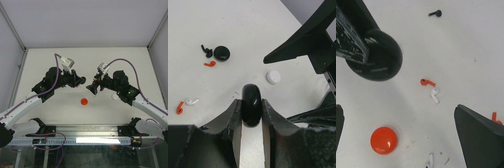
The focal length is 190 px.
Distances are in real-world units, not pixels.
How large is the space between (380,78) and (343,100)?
27.0cm

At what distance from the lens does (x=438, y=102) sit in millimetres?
379

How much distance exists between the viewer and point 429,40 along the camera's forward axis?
1.477 ft

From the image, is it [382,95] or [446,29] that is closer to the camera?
[382,95]

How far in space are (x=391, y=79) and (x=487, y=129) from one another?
12.73 inches

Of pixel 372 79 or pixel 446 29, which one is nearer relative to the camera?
pixel 372 79

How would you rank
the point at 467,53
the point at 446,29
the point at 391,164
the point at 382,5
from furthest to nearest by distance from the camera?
the point at 382,5
the point at 446,29
the point at 467,53
the point at 391,164

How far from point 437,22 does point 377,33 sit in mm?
359

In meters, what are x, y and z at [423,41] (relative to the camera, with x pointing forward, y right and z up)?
(0.449, 0.008, 0.099)

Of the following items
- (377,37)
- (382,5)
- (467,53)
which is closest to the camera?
(377,37)

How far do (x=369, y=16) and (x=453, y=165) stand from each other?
0.283m

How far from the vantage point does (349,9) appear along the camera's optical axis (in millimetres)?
142

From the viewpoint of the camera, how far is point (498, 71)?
409mm

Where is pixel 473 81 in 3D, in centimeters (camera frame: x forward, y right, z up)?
(40.0, 10.7, 0.4)

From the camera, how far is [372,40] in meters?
0.138

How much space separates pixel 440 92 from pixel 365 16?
270 millimetres

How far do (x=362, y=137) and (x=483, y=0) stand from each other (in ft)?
1.447

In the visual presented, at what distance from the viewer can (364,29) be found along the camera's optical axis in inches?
5.92

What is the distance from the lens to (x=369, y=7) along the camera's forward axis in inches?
19.98

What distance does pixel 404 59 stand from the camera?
0.428 meters

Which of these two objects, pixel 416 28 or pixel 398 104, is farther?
pixel 416 28

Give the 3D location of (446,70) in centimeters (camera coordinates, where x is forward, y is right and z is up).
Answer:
(41.3, 5.7, 2.8)

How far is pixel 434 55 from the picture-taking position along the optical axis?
16.94 inches
